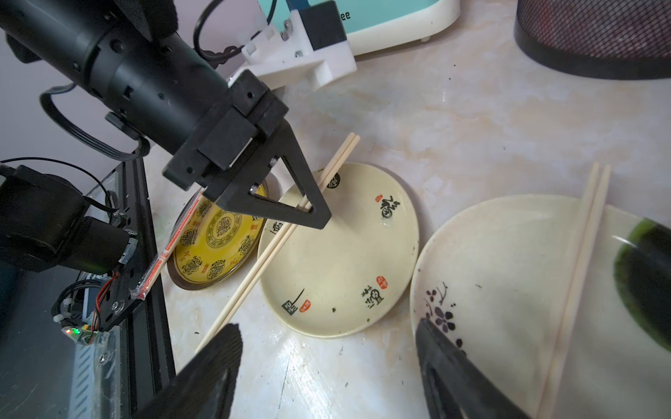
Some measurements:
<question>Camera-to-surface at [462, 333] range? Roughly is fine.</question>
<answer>15 cm from the camera.</answer>
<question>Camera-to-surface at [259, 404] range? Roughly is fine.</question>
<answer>19 cm from the camera.</answer>
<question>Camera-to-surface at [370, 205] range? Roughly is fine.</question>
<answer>23 cm from the camera.</answer>
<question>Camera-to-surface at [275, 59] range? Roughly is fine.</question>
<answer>16 cm from the camera.</answer>
